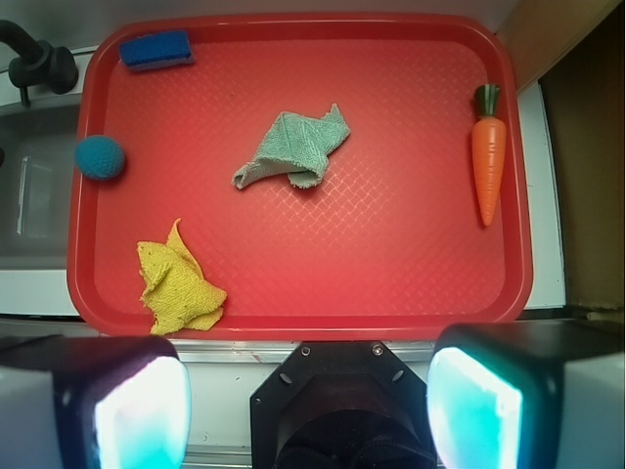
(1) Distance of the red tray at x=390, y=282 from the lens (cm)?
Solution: Maybe 28.9 centimeters.
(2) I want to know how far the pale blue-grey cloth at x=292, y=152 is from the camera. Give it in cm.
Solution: Around 27.6 centimeters.
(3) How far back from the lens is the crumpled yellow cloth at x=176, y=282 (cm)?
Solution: Roughly 24.5 centimeters.
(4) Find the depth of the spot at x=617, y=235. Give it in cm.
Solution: Looks like 23.2 centimeters.
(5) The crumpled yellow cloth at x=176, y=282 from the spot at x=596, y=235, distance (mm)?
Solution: It's about 351 millimeters.
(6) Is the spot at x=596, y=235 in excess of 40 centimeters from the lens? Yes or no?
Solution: No.
